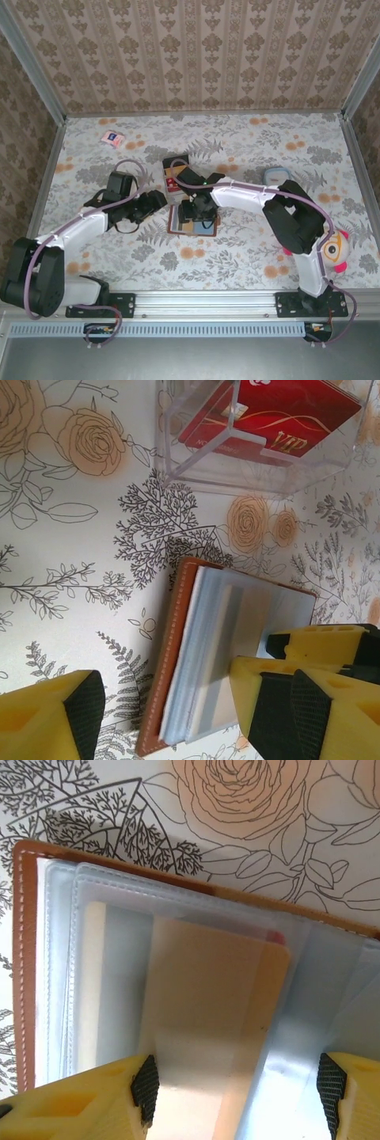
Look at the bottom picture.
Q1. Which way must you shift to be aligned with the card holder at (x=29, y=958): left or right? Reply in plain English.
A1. I'm going with left.

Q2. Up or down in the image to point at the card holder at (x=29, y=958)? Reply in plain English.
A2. Up, as the camera sees it.

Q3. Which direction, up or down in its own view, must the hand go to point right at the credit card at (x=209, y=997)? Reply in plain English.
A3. Direction: up.

